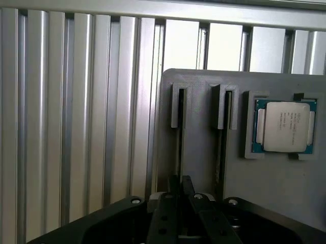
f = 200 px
Judge whether the gray holder at (199, 117) lies more than 42 cm away from the camera.
Answer:
Nope.
What's the distance from my viewpoint to the ram at (180, 137)?
Answer:
About 15.5 cm.
Give me the range from the camera to the processor at (285, 126).
Answer:
About 16.0 cm.
Please report the distance between the lens and the point at (251, 171).
Answer:
About 17.6 cm.
Measure the ram at (180, 137) to the gray holder at (199, 117), straight line.
Answer:
About 2.9 cm.
I want to know how far the point at (19, 183) is from the camera.
Answer:
About 18.1 cm.
Roughly how far is the point at (189, 53) from the processor at (285, 126) in the actual scene?
Answer:
About 10.1 cm.
what is distance between the point at (251, 171) and the point at (19, 183)
Answer:
About 21.0 cm.
